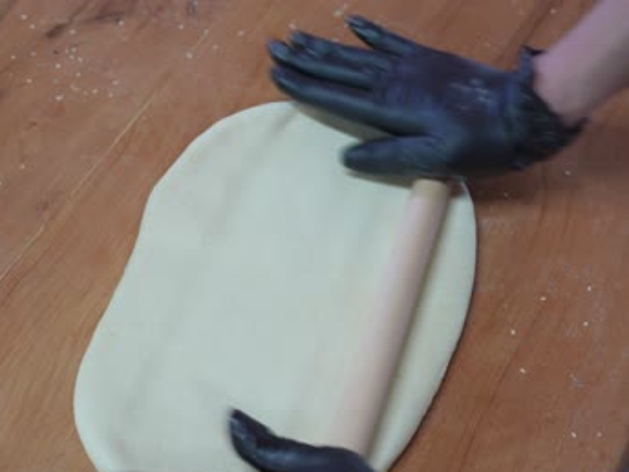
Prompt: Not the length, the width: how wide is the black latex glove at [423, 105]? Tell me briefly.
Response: Looks like 9.0 centimeters.

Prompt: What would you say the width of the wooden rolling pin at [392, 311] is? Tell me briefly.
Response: Looks like 2.6 centimeters.

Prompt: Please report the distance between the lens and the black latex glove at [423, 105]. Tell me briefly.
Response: The depth is 90.8 centimeters.

